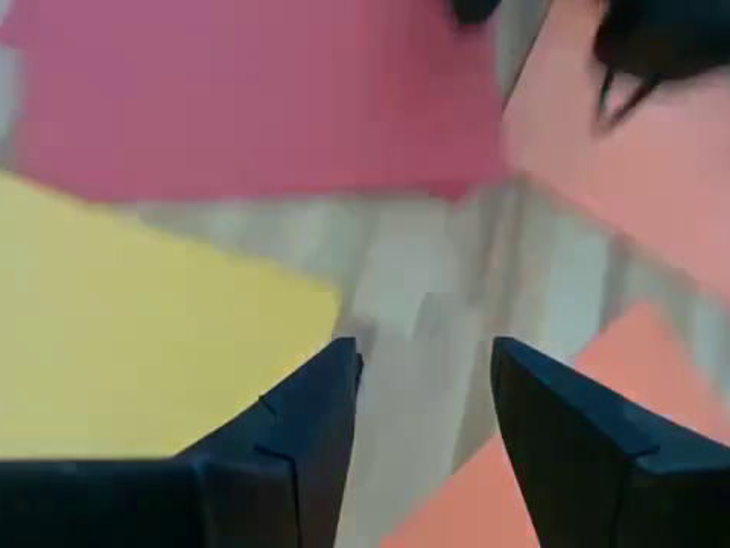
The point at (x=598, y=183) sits 40.3 cm from the camera.
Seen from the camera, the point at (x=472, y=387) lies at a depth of 32.4 cm.
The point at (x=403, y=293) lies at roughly 33.1 cm from the camera.
